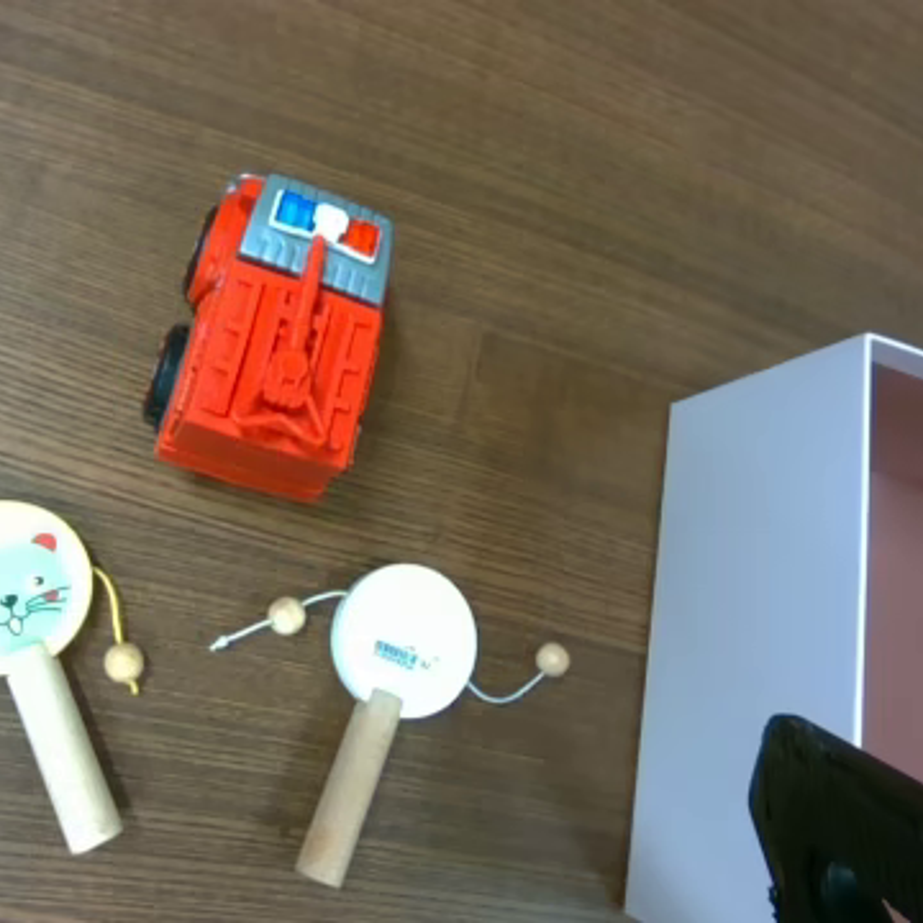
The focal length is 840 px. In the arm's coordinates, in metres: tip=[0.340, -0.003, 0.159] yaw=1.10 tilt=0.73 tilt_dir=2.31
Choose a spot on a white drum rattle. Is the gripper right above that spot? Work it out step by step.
White drum rattle: pixel (401, 629)
Where the gripper would land: (185, 683)
Offset right in the picture ≈ 0.067 m
Offset up in the picture ≈ 0.017 m
Picture right, in the arm's axes = (cos(yaw), sin(yaw)) = (cos(1.10), sin(1.10)) = (0.454, 0.891)
Picture up, in the arm's axes = (-sin(yaw), cos(yaw)) = (-0.891, 0.454)
Move = offset right × picture right + offset up × picture up = 0.067 × (0.454, 0.891) + 0.017 × (-0.891, 0.454) = (0.015, 0.067) m
Goal = tip + move = (0.340, -0.003) + (0.015, 0.067) = (0.355, 0.064) m
Length of the move = √(0.015² + 0.067²) = 0.069 m
Lined up (within 0.02 m)? 0.069 ≥ 0.02, so no
